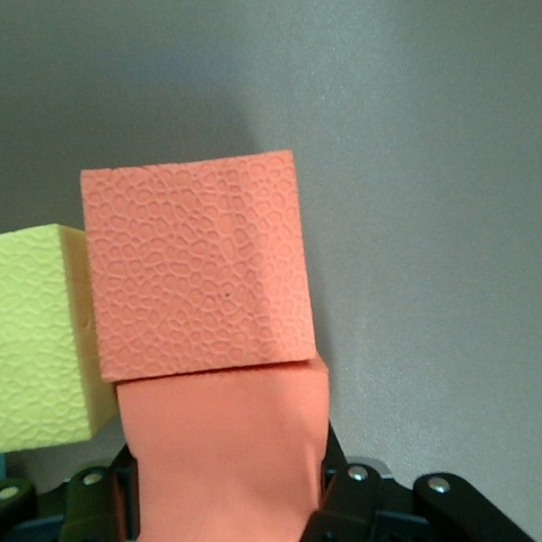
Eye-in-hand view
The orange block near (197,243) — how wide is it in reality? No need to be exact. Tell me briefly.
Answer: The true width of the orange block near (197,243) is 6 cm.
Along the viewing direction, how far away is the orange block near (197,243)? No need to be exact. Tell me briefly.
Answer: The orange block near (197,243) has a depth from the camera of 12 cm.
